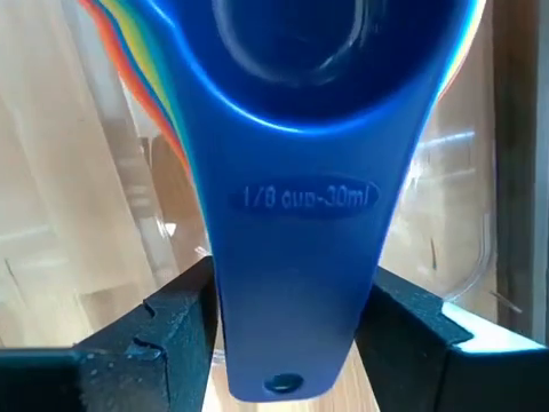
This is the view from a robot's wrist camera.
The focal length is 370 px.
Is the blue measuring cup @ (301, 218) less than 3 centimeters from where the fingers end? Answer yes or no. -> No.
